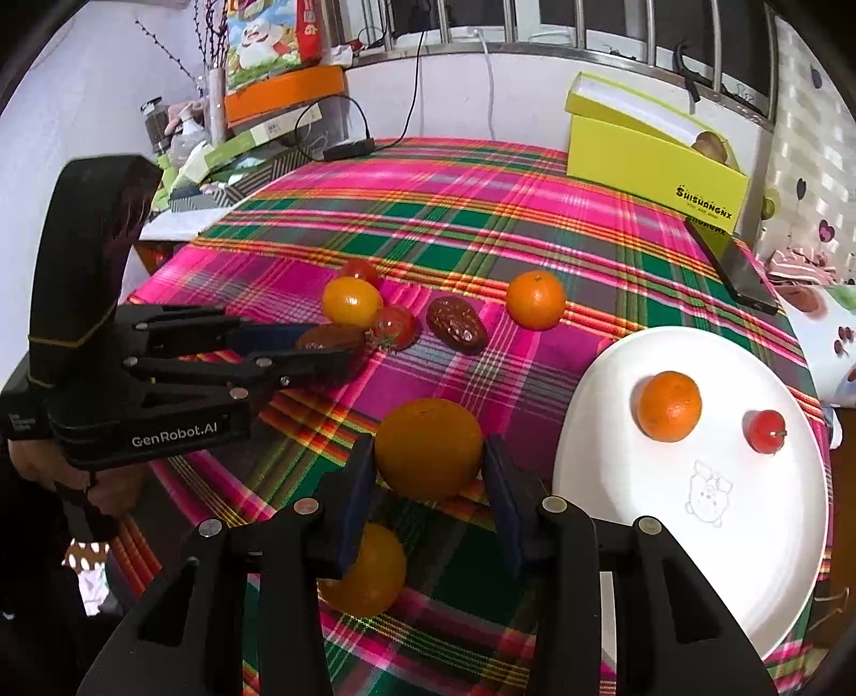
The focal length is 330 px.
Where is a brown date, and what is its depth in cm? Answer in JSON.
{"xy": [453, 320], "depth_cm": 18.0}
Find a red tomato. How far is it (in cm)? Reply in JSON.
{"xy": [394, 330], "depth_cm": 18.0}
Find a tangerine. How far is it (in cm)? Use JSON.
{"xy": [670, 400], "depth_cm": 11.9}
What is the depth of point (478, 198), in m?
0.328
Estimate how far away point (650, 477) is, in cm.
12.1
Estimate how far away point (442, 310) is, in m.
0.185
